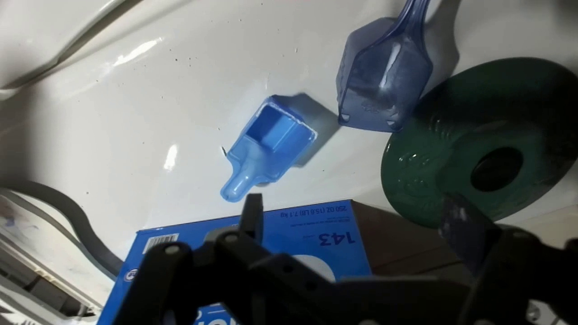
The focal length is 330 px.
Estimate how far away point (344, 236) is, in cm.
38.0
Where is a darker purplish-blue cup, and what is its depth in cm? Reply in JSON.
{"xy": [384, 79], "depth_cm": 26.7}
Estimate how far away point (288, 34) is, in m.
0.311
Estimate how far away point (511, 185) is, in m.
0.428
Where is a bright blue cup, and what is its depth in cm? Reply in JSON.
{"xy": [275, 135], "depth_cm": 36.9}
